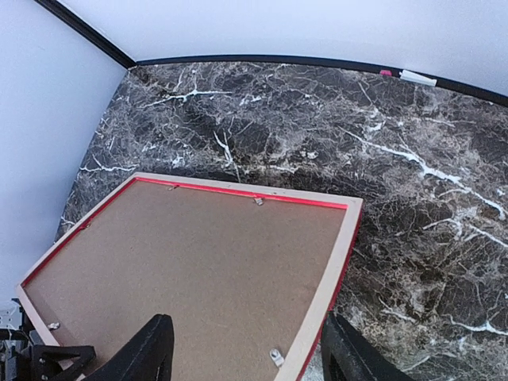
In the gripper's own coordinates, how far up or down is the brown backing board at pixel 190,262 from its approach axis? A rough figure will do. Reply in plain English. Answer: Move the gripper 11cm down.
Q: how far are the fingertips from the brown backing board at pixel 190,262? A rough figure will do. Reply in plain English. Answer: I'd put it at 21cm.
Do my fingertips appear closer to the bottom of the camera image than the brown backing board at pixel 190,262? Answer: Yes.
